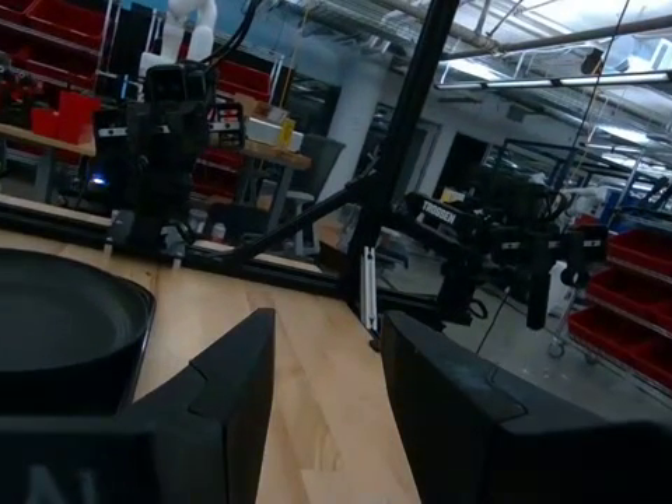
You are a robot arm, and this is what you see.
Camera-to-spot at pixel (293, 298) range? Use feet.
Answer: ~2.5 feet
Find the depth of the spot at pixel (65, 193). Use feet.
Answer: ~7.5 feet
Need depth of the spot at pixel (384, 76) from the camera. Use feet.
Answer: ~17.7 feet
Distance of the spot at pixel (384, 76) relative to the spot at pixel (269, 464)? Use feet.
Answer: ~18.2 feet
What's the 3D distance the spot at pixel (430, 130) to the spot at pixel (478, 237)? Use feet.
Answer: ~15.4 feet
